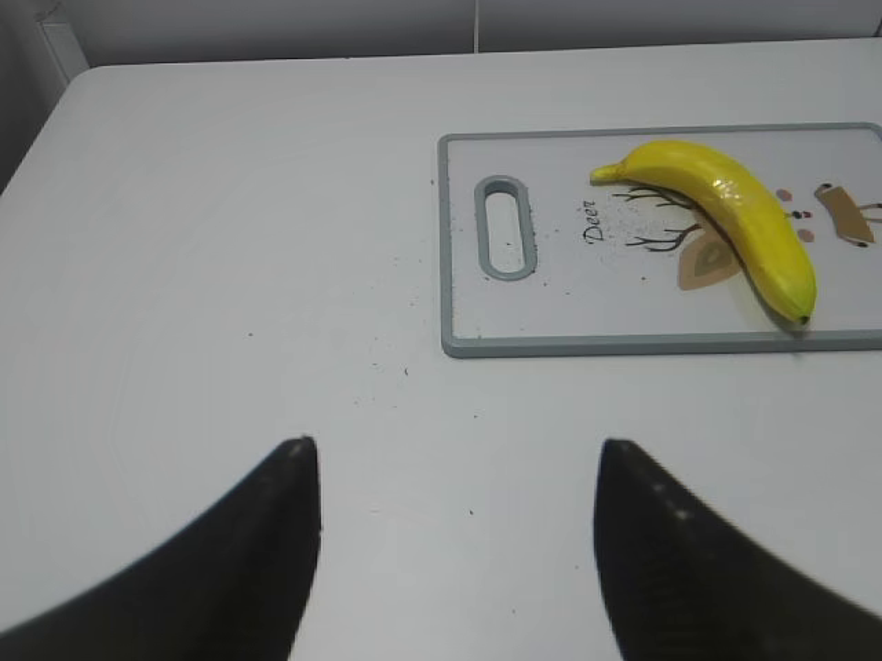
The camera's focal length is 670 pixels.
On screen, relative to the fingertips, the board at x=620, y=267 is higher.
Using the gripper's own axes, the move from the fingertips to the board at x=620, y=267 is 11.4 cm to the right, 6.1 cm down and 33.7 cm forward.
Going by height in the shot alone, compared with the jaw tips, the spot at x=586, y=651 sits lower.
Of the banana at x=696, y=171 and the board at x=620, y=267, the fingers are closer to the board.
